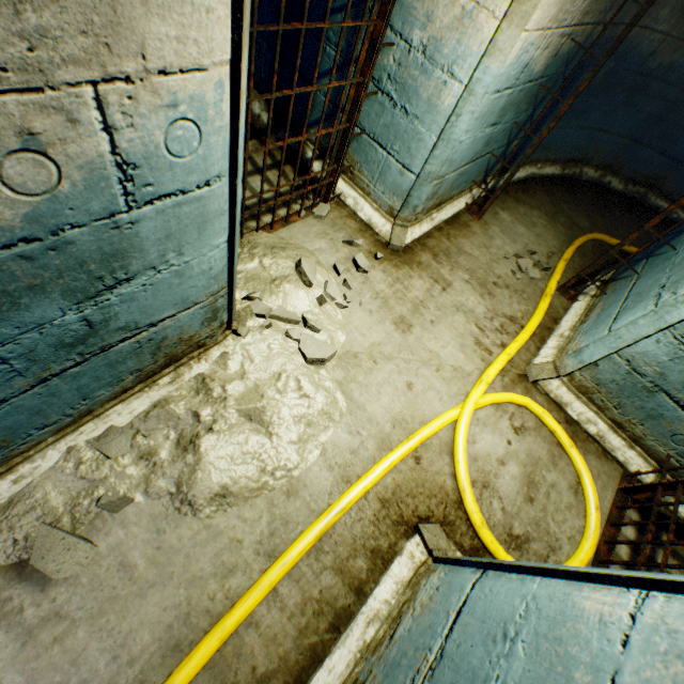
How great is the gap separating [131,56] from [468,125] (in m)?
2.31

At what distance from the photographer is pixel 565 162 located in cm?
481

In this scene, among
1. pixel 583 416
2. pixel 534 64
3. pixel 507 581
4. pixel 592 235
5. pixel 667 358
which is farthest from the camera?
pixel 592 235

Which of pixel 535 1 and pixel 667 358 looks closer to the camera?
pixel 535 1

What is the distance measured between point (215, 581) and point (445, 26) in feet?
10.9

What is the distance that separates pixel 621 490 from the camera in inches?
100

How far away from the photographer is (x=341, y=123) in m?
2.48

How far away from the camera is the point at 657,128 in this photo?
4.57 metres

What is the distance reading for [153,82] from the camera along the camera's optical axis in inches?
31.6

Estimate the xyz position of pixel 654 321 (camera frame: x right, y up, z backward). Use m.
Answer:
(1.97, 0.13, -2.15)

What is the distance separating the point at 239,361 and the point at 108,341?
78cm

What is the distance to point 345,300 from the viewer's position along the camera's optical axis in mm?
2654

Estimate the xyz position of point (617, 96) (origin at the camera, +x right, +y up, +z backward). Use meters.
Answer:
(3.26, 2.91, -4.05)

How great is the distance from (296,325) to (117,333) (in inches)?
45.6

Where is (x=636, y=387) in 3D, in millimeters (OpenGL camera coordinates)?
(2063, -318, -2396)

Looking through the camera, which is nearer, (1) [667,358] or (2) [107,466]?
(2) [107,466]

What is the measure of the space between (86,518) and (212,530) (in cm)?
58

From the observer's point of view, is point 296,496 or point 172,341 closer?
point 172,341

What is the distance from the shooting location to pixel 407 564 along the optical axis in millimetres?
1836

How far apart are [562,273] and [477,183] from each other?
137 centimetres

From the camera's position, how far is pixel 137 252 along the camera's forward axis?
3.75 feet

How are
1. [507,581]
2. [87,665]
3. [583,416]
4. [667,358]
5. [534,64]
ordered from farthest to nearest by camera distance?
[583,416], [534,64], [667,358], [87,665], [507,581]

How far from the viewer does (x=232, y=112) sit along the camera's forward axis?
102 cm
